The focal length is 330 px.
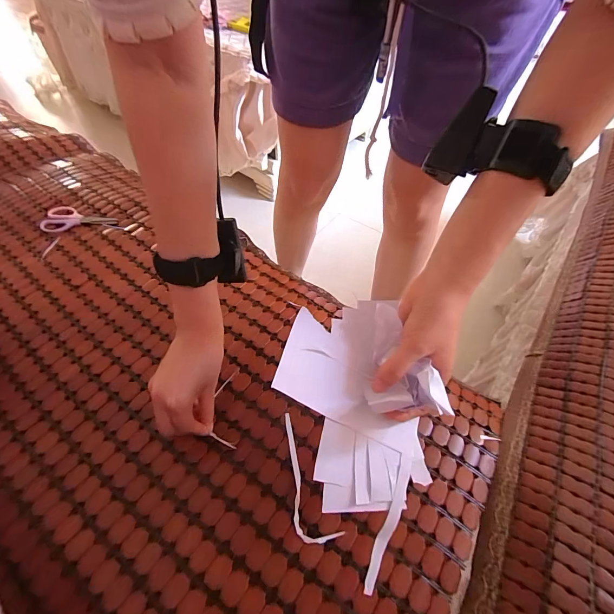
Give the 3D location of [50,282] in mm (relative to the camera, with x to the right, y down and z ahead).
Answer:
(-368, -35, 468)

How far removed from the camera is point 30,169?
0.671 meters

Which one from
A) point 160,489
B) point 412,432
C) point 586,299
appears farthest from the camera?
point 586,299

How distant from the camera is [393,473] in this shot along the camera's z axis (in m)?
0.269

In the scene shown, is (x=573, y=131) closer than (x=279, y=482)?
Yes

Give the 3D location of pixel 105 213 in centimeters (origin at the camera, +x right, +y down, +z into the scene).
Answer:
(-34.7, -16.2, 56.3)

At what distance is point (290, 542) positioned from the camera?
0.295 m

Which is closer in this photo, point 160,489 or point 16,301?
point 160,489

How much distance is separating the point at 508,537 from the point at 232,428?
289mm

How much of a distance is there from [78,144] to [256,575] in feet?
2.923

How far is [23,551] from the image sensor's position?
11.23 inches

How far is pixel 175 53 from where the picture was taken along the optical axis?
8.75 inches

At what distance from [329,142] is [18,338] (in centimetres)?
51.2

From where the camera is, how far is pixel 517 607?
0.270 meters

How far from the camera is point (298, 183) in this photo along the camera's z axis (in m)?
0.547

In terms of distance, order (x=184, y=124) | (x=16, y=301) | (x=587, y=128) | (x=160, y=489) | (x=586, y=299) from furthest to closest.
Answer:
(x=586, y=299), (x=16, y=301), (x=160, y=489), (x=184, y=124), (x=587, y=128)

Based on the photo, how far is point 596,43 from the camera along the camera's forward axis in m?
0.205

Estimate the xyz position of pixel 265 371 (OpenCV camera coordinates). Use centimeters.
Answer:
(-5.1, 7.8, 39.7)

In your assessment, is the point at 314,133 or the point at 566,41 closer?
the point at 566,41

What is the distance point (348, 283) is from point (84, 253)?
0.821 meters

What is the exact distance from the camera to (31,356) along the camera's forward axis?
402mm

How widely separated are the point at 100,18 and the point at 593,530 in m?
0.550

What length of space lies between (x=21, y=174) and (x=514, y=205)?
864mm
